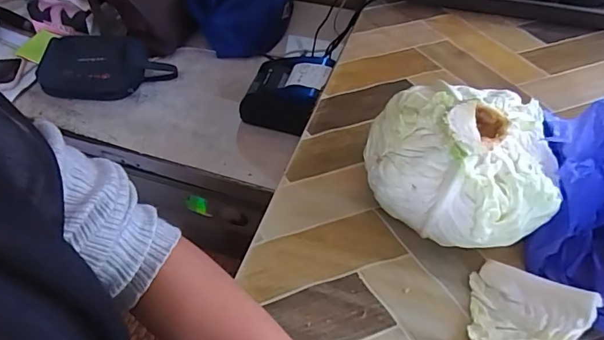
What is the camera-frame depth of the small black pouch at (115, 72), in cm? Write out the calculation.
Edges: (37, 68), (177, 69)
Real size across the line of sight ~ 25.6 cm
Size in pixels = sqrt((177 - 37)**2 + (69 - 68)**2) = 140 px
Focal length ~ 460 px
Distance from the camera = focal length * real size / size in pixels = 460 * 25.6 / 140 = 84.1 cm
